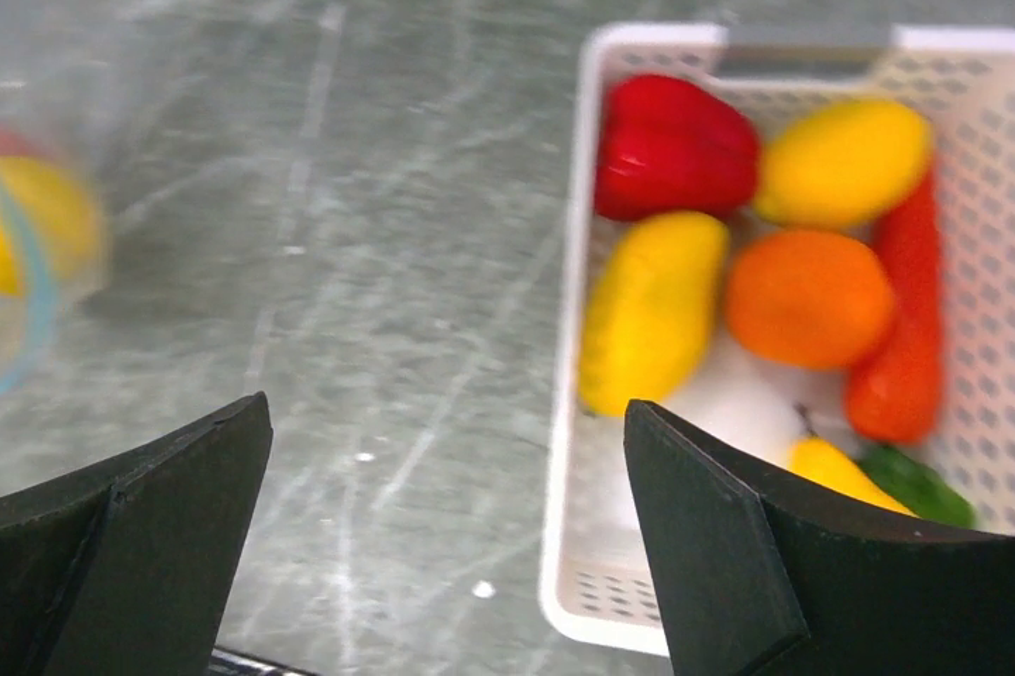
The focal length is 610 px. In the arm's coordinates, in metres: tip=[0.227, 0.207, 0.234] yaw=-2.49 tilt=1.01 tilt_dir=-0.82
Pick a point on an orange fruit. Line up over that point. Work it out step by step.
Orange fruit: pixel (809, 296)
Where the gripper would land: (525, 416)
Offset right in the picture ≈ 0.142 m
Offset up in the picture ≈ 0.055 m
Picture right, in the arm's axes = (cos(yaw), sin(yaw)) = (cos(-2.49), sin(-2.49)) = (-0.795, -0.606)
Picture up, in the arm's axes = (-sin(yaw), cos(yaw)) = (0.606, -0.795)
Move = offset right × picture right + offset up × picture up = 0.142 × (-0.795, -0.606) + 0.055 × (0.606, -0.795) = (-0.080, -0.130) m
Goal = tip + move = (0.227, 0.207) + (-0.080, -0.130) = (0.147, 0.077) m
Length of the move = √((-0.080)² + (-0.130)²) = 0.153 m
Lined up before the move (within 0.02 m)? 0.153 ≥ 0.02, so no
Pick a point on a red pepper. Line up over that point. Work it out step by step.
Red pepper: pixel (897, 380)
Where the gripper would land: (525, 416)
Offset right in the picture ≈ 0.192 m
Offset up in the picture ≈ 0.017 m
Picture right, in the arm's axes = (cos(yaw), sin(yaw)) = (cos(-2.49), sin(-2.49)) = (-0.795, -0.606)
Picture up, in the arm's axes = (-sin(yaw), cos(yaw)) = (0.606, -0.795)
Move = offset right × picture right + offset up × picture up = 0.192 × (-0.795, -0.606) + 0.017 × (0.606, -0.795) = (-0.142, -0.130) m
Goal = tip + move = (0.227, 0.207) + (-0.142, -0.130) = (0.085, 0.077) m
Length of the move = √((-0.142)² + (-0.130)²) = 0.193 m
Lined up before the move (within 0.02 m)? 0.193 ≥ 0.02, so no
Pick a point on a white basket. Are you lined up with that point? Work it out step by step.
White basket: pixel (967, 73)
Where the gripper would land: (525, 416)
Offset right in the picture ≈ 0.222 m
Offset up in the picture ≈ 0.164 m
Picture right, in the arm's axes = (cos(yaw), sin(yaw)) = (cos(-2.49), sin(-2.49)) = (-0.795, -0.606)
Picture up, in the arm's axes = (-sin(yaw), cos(yaw)) = (0.606, -0.795)
Move = offset right × picture right + offset up × picture up = 0.222 × (-0.795, -0.606) + 0.164 × (0.606, -0.795) = (-0.077, -0.265) m
Goal = tip + move = (0.227, 0.207) + (-0.077, -0.265) = (0.150, -0.058) m
Length of the move = √((-0.077)² + (-0.265)²) = 0.276 m
Lined up (within 0.02 m)? 0.276 ≥ 0.02, so no
